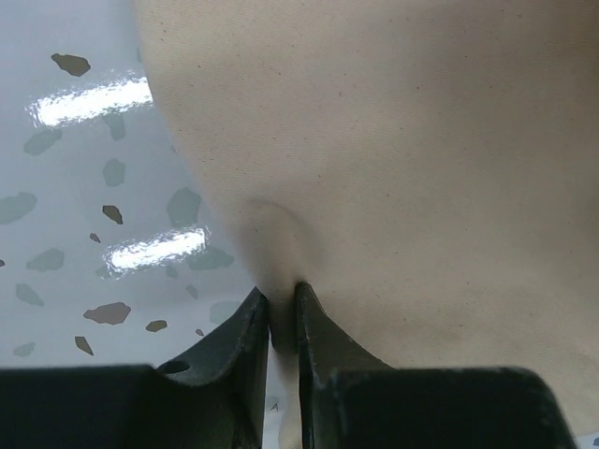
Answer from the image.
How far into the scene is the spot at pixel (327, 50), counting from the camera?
129 mm.
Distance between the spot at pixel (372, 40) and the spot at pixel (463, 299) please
115 mm.
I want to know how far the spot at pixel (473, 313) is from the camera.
166 mm.
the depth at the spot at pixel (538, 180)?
153 mm.
